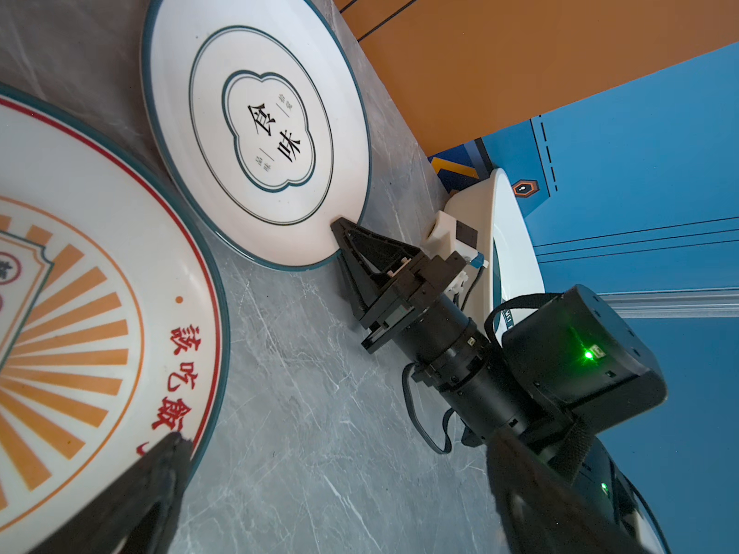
1. What depth does the camera see the spot at pixel (234, 139) at? Use cm.
20.9
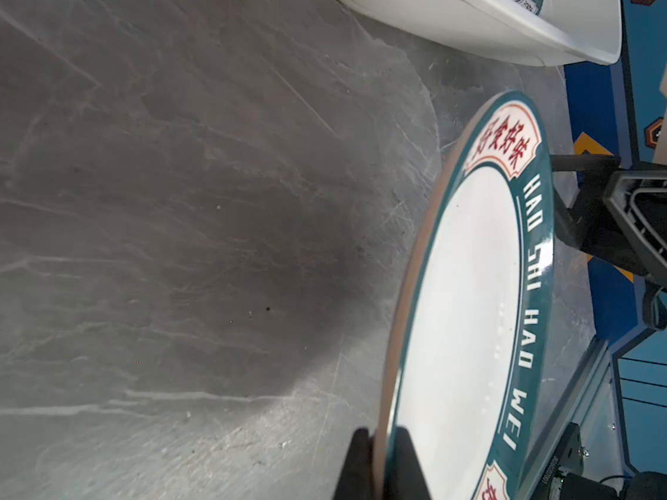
2. What depth does the camera see the spot at pixel (149, 249) at? Use cm.
18.0
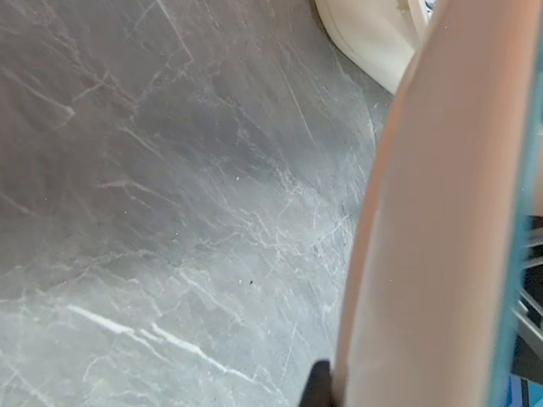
3. What depth does the camera see the spot at pixel (108, 183) at? Use cm.
20.7
